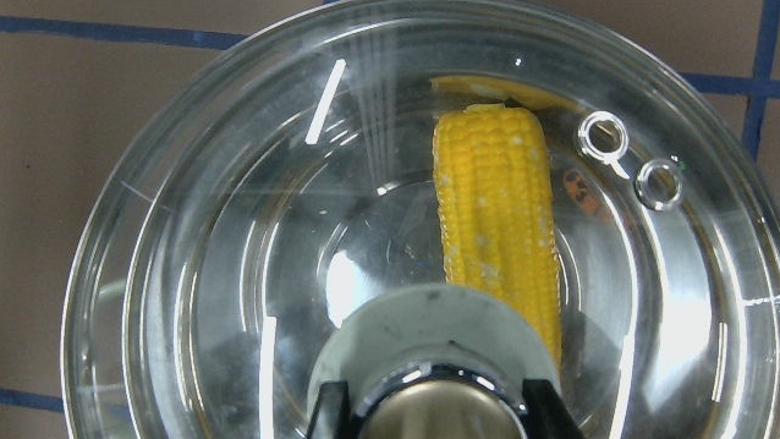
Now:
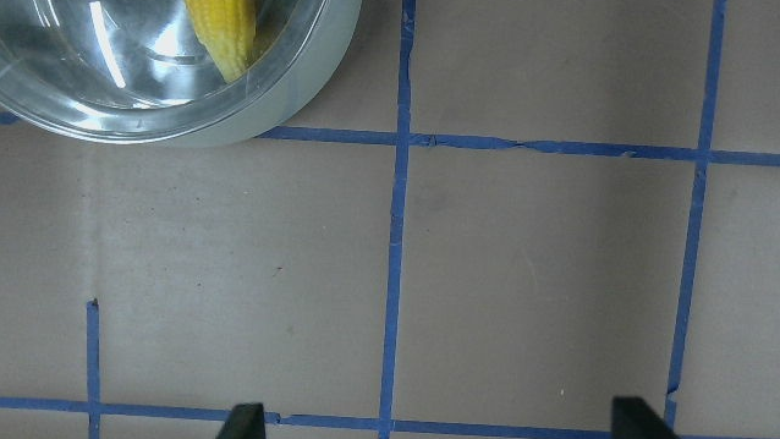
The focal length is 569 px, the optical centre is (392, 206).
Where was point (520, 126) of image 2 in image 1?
out of view
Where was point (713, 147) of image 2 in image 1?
out of view
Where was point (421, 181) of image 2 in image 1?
out of view
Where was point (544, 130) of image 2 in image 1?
out of view
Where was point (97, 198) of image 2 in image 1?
out of view
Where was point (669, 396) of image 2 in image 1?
out of view
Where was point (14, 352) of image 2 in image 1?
out of view
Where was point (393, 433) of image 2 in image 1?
out of view
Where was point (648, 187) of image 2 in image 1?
out of view
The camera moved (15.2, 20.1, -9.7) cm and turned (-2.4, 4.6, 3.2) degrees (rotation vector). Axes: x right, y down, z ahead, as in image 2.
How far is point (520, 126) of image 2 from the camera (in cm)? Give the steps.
Match in image 1: out of view, so can't triangulate
Estimated depth: about 44.7 cm
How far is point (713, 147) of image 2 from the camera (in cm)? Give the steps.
Match in image 1: out of view, so can't triangulate
Estimated depth: about 44.8 cm
